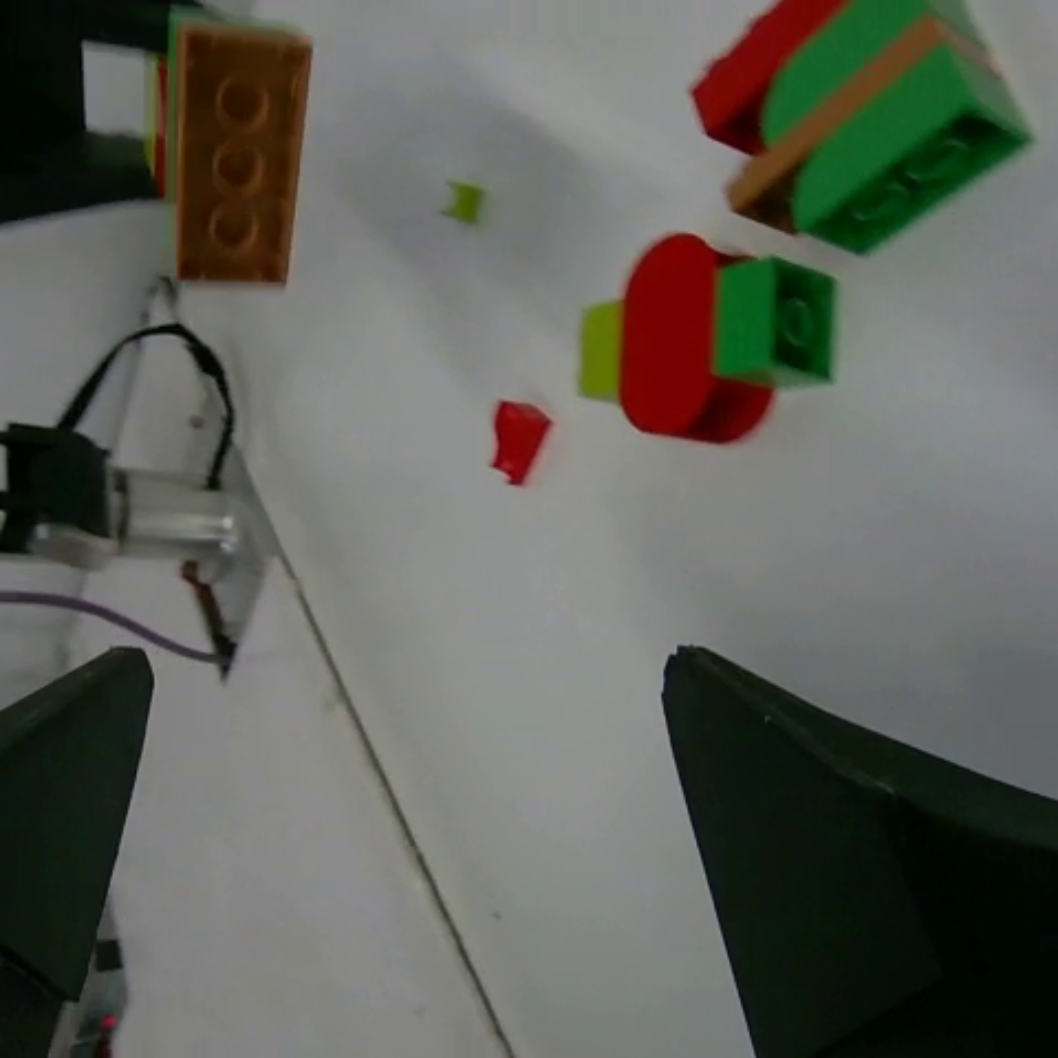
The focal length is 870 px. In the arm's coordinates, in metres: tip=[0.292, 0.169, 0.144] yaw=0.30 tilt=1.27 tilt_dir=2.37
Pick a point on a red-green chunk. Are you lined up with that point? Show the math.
Red-green chunk: pixel (726, 331)
Going straight down, the gripper lands at: (897, 656)
Error right in the picture ≈ -0.024 m
Error up in the picture ≈ 0.094 m
Picture right, in the arm's axes = (cos(yaw), sin(yaw)) = (cos(0.30), sin(0.30)) = (0.955, 0.296)
Picture up, in the arm's axes = (-sin(yaw), cos(yaw)) = (-0.296, 0.955)
Move = error right × picture right + error up × picture up = -0.024 × (0.955, 0.296) + 0.094 × (-0.296, 0.955) = (-0.051, 0.083) m
New position = tip + move = (0.292, 0.169) + (-0.051, 0.083) = (0.241, 0.252) m
Length of the move = √((-0.051)² + 0.083²) = 0.097 m
Lined up (within 0.02 m)? 0.097 ≥ 0.02, so no
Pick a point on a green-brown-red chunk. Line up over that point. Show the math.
Green-brown-red chunk: pixel (869, 111)
Going straight down, the gripper lands at: (897, 656)
Error right in the picture ≈ 0.022 m, ignoring height (the point only appears left of the landing spot because of the viewpoint)
Error up in the picture ≈ 0.136 m
Picture right, in the arm's axes = (cos(yaw), sin(yaw)) = (cos(0.30), sin(0.30)) = (0.955, 0.296)
Picture up, in the arm's axes = (-sin(yaw), cos(yaw)) = (-0.296, 0.955)
Move = error right × picture right + error up × picture up = 0.022 × (0.955, 0.296) + 0.136 × (-0.296, 0.955) = (-0.019, 0.136) m
New position = tip + move = (0.292, 0.169) + (-0.019, 0.136) = (0.273, 0.305) m
Length of the move = √((-0.019)² + 0.136²) = 0.137 m
Lined up already (within 0.02 m)? 0.137 ≥ 0.02, so no
